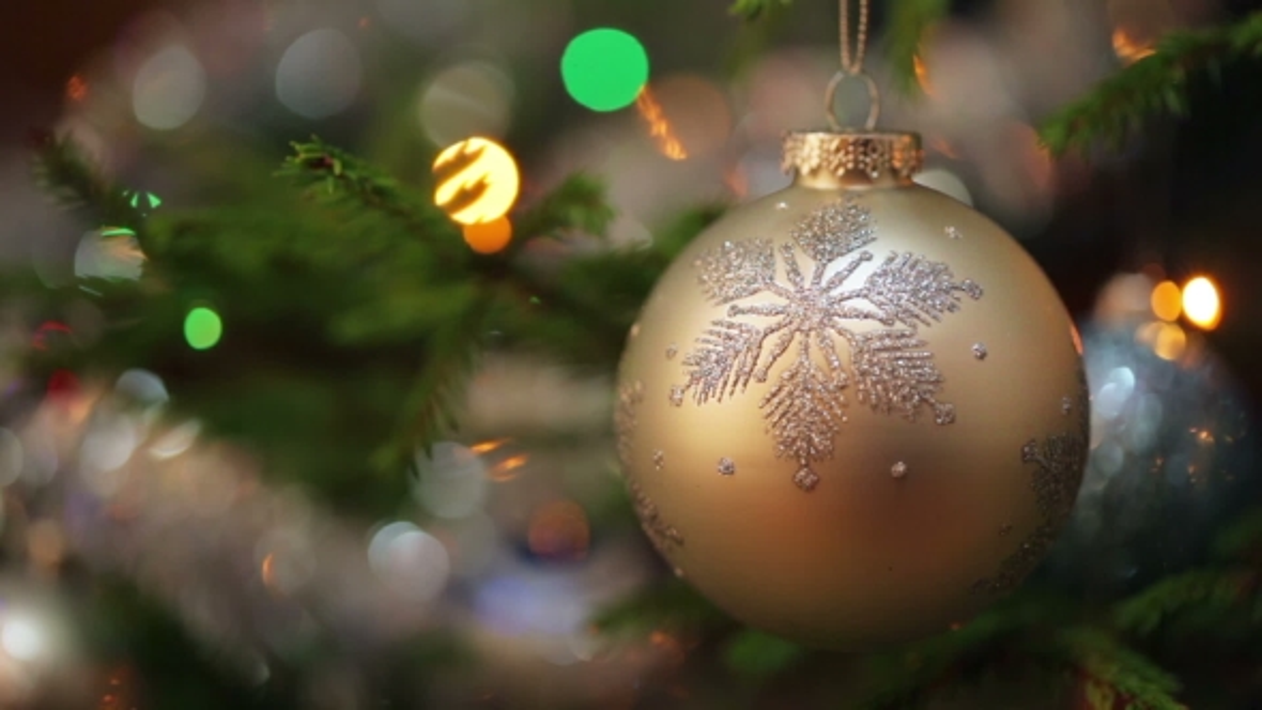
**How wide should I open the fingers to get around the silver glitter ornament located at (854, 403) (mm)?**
68 millimeters

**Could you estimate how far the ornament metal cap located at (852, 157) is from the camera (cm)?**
26.9 centimeters

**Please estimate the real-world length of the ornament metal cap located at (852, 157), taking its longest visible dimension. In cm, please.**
2.1 centimeters

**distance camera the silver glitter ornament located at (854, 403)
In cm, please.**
24.9 centimeters

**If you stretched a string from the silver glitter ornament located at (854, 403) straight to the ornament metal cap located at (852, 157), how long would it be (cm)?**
4.2 centimeters

